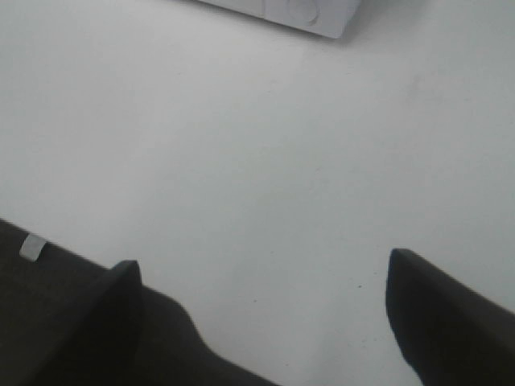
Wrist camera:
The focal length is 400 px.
(1) Would you say the microwave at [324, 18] is left or right of the gripper?
Solution: right
(2) What's the left-right separation from the fingertips to the round button (cm)? Roughly is fine.
Solution: 6 right
(3) remaining fingertip advance to the microwave (cm)? Roughly is fine. Number only.
Solution: 36
(4) After a 90 centimetres push forward along its pointing axis, is the end effector still shy of the round button?
Solution: No.
(5) What vertical correction in the tool frame aligns the tool tip with the round button (cm)? Roughly is fine.
Solution: 8 up
